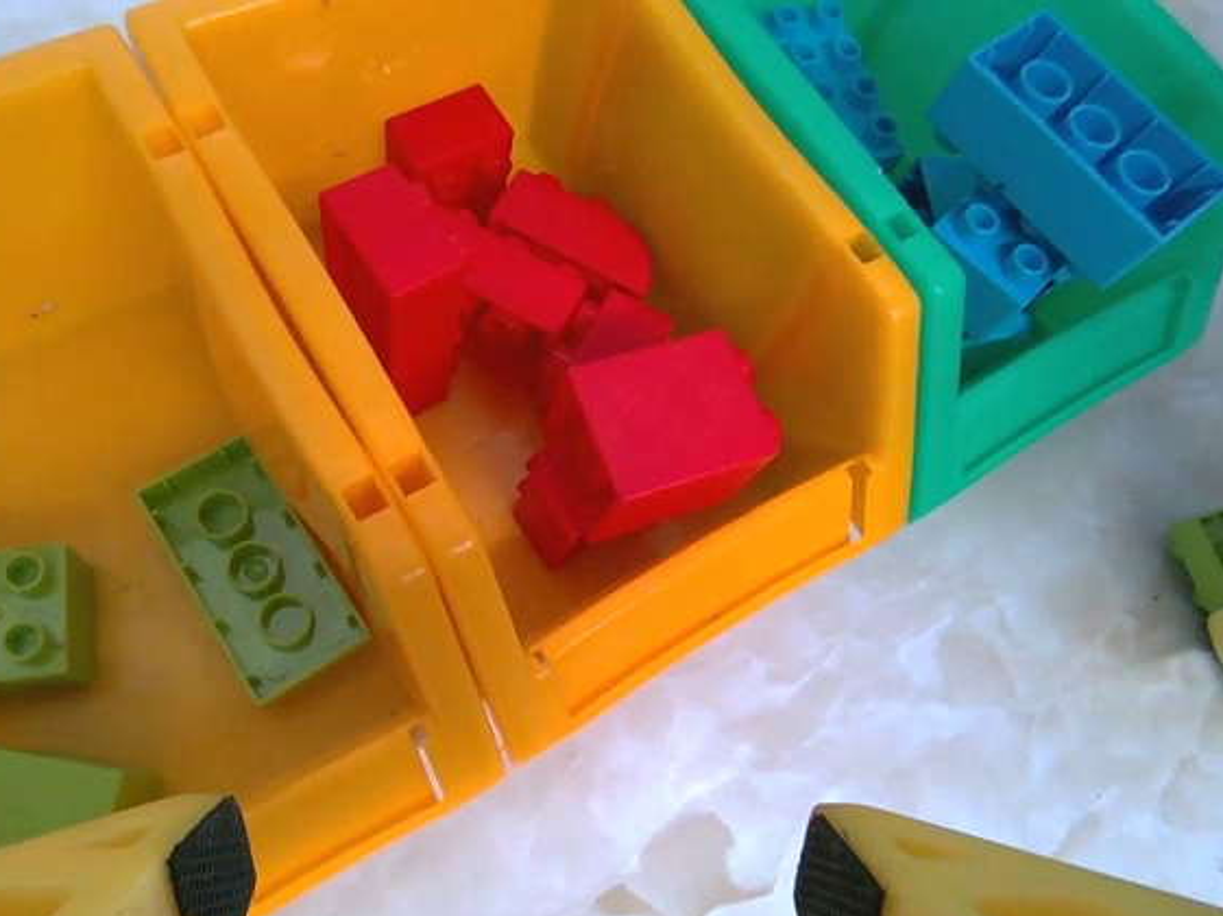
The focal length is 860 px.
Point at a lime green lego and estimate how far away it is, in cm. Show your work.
Position in the image: (284, 620)
Endpoints: (195, 462), (315, 672)
Apparent size = √((315 − 195)² + (672 − 462)²) = 242 px
Physical size ≈ 6.2 cm
Depth = focal length × physical size / apparent size = 860 × 6.2 / 242 = 22.0 cm
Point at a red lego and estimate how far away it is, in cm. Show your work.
Position in the image: (450, 142)
Endpoints: (417, 108), (505, 183)
Apparent size = √((505 − 417)² + (183 − 108)²) = 116 px
Physical size ≈ 3.1 cm
Depth = focal length × physical size / apparent size = 860 × 3.1 / 116 = 23.0 cm
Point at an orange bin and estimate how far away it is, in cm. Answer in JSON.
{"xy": [620, 99], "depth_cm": 22.6}
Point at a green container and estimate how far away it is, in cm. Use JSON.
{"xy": [993, 398], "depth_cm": 22.0}
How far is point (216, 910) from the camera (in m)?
0.086
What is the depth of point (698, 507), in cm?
20.8
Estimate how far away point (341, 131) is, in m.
0.228
